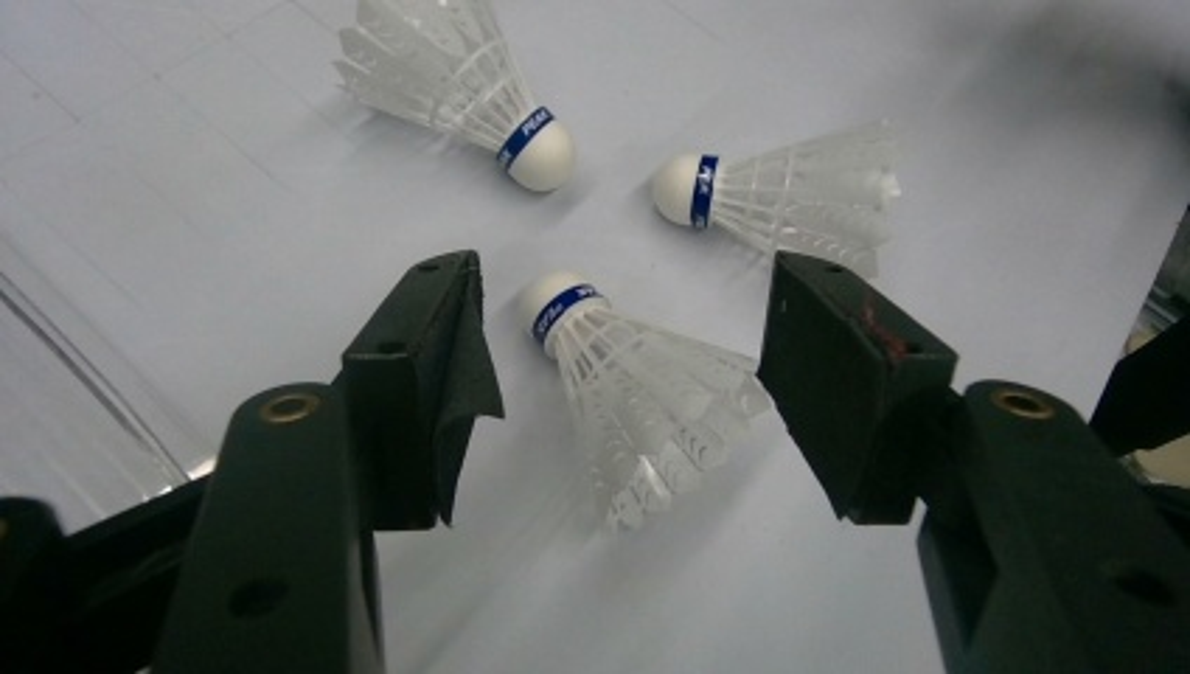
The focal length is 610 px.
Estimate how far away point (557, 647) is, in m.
0.169
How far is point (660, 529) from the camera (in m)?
0.186
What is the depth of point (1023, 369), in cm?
23.0
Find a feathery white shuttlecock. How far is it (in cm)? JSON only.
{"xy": [666, 394], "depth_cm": 14.8}
